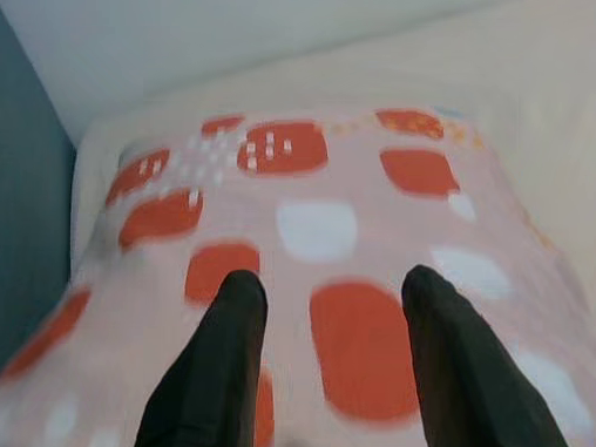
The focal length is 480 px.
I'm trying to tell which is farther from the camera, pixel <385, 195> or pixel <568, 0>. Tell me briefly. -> It's pixel <568, 0>.
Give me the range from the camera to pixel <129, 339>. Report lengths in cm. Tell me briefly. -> About 19.8 centimeters from the camera.
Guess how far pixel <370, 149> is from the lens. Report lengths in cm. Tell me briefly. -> Somewhere near 32.1 centimeters.
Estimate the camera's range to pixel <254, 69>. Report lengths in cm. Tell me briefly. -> Looks like 84.3 centimeters.
